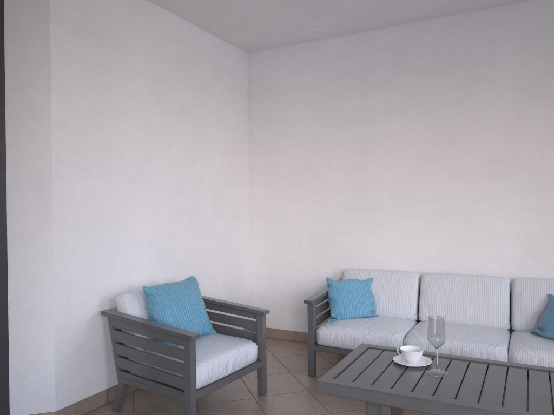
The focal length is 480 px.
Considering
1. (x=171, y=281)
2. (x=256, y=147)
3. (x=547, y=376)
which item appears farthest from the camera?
(x=256, y=147)

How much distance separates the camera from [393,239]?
13.9 feet

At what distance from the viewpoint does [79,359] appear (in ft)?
10.0

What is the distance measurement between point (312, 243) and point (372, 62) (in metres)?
1.75

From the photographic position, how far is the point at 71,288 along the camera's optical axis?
119 inches

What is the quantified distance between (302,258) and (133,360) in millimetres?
2017

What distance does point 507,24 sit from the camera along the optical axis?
379 cm

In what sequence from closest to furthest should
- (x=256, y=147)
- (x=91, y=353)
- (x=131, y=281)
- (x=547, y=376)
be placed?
(x=547, y=376), (x=91, y=353), (x=131, y=281), (x=256, y=147)

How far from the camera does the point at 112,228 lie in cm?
331

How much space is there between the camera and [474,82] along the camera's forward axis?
3.91m

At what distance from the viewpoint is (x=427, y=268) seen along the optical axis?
161 inches

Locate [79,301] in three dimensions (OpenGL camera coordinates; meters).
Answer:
(-1.26, -0.60, -3.07)

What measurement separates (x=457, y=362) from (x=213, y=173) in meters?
2.62

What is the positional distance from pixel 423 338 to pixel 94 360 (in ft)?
7.34

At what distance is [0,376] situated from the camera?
2.82 metres

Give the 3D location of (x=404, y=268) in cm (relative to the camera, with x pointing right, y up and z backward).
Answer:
(112, -53, -419)

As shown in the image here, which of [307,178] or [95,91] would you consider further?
[307,178]

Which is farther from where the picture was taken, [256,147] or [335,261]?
[256,147]

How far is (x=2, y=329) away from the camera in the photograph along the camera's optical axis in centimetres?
282

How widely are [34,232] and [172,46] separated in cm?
187

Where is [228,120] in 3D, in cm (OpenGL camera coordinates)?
(-47, 83, -458)

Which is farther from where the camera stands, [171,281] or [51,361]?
[171,281]

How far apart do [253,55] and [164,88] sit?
1.42m
